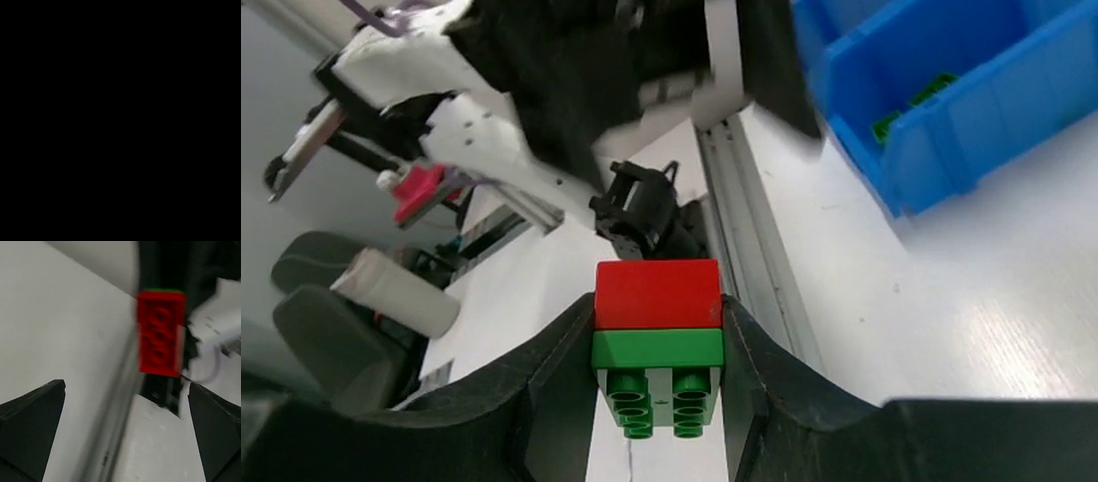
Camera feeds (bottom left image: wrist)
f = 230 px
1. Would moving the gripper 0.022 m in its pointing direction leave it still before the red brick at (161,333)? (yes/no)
Yes.
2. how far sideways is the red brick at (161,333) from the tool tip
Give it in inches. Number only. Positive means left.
-1.0
